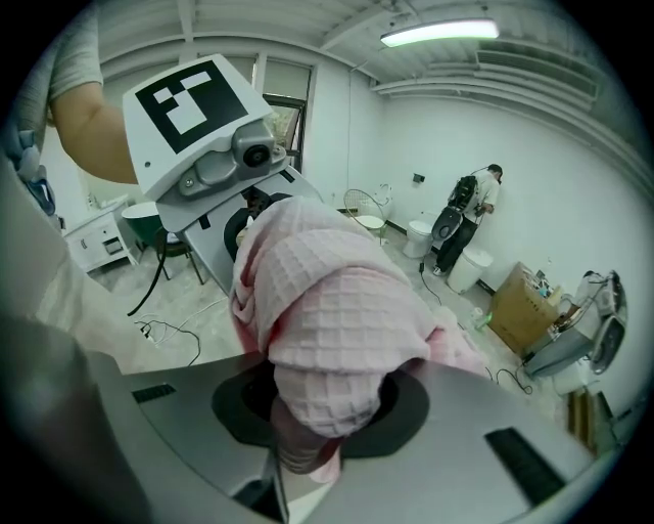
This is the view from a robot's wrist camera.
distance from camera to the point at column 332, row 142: 2.28 m
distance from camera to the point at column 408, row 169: 2.32 m
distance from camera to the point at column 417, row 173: 2.21 m
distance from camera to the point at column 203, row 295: 1.20 m
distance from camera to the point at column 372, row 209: 2.59 m
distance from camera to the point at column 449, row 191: 1.87 m
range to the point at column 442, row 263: 1.74 m
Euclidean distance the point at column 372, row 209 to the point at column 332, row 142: 1.40 m
